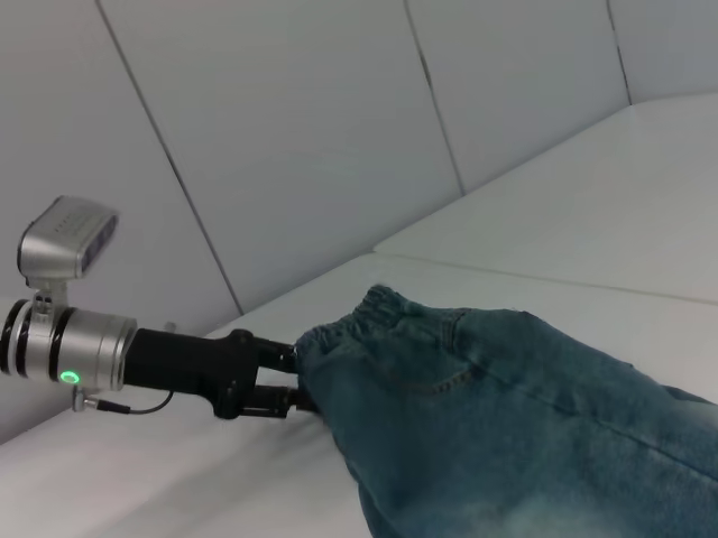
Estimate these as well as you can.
[INFO] the waist fabric at pixel (x=320, y=359) compared to pixel (x=696, y=45), nearer: The waist fabric at pixel (x=320, y=359).
[INFO] pixel (x=56, y=346) or pixel (x=527, y=196) farther away: Pixel (x=527, y=196).
[INFO] distance from pixel (x=527, y=196) to the waist fabric at pixel (x=320, y=359): 50.1cm.
[INFO] camera-to-pixel (x=140, y=291) distance: 82.9cm.
[INFO] distance from camera to pixel (x=202, y=166): 83.8cm.
[INFO] depth reading for pixel (x=157, y=340): 50.2cm.
